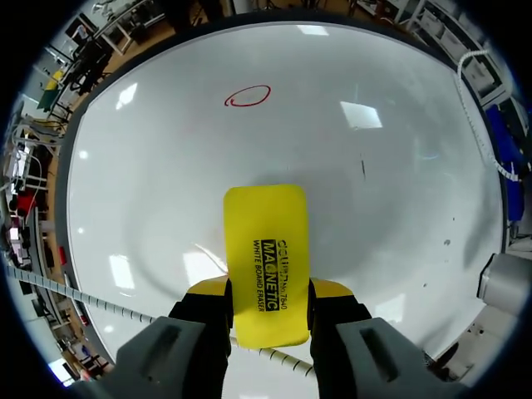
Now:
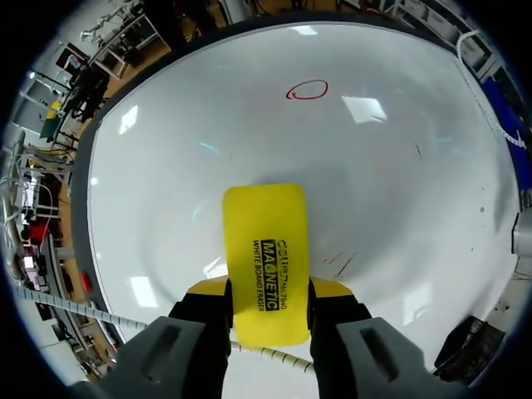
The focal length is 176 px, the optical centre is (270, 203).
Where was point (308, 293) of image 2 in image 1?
on the gripper
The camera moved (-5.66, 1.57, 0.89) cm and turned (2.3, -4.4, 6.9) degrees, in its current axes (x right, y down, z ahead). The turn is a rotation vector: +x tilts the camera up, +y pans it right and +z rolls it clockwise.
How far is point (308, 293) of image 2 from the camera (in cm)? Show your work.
Match in image 1: it moves with the camera, so can't triangulate
Estimated depth ≈ 8.7 cm
